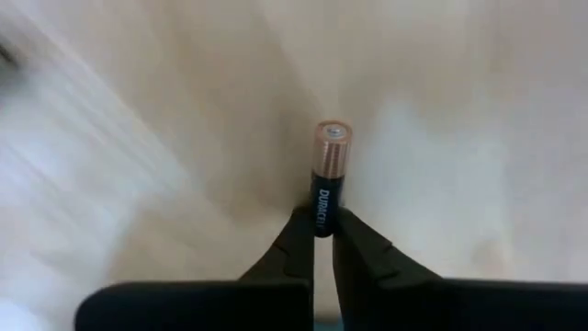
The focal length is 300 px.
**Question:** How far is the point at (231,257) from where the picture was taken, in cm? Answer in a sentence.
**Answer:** Relative to the camera, the point at (231,257) sits at a depth of 12.5 centimeters.

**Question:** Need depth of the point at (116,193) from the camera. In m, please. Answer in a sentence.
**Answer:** The distance between the lens and the point at (116,193) is 0.105 meters.

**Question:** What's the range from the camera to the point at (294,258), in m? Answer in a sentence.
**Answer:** In this image, the depth of the point at (294,258) is roughly 0.067 meters.

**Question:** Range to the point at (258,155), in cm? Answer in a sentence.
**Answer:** Measured from the camera, the point at (258,155) is 9.2 centimeters away.

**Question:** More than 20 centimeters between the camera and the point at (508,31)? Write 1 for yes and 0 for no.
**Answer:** 0

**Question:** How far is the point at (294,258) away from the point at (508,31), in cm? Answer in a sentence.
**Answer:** The distance separating the point at (294,258) and the point at (508,31) is roughly 7.2 centimeters.

